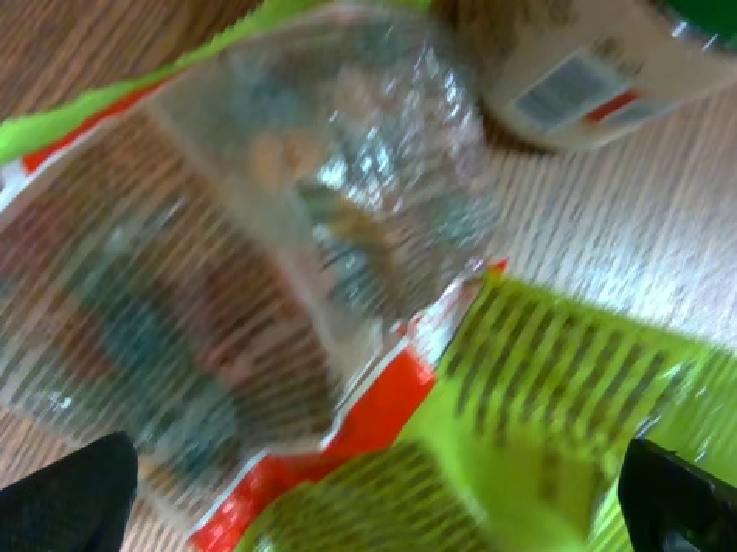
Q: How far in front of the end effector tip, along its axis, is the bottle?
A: 5.1 centimetres
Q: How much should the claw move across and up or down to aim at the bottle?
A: right by 4.8 centimetres, up by 6.8 centimetres
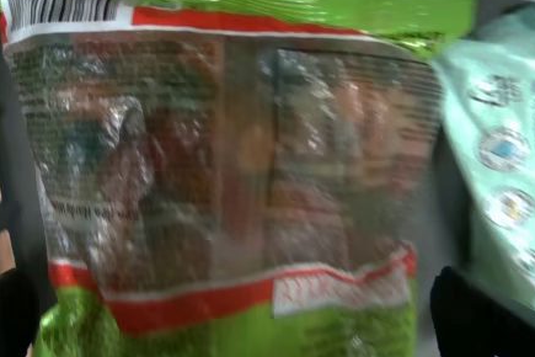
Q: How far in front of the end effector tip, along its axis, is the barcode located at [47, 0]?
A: 3.9 centimetres
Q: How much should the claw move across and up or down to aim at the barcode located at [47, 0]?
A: left by 4.8 centimetres, up by 6.1 centimetres
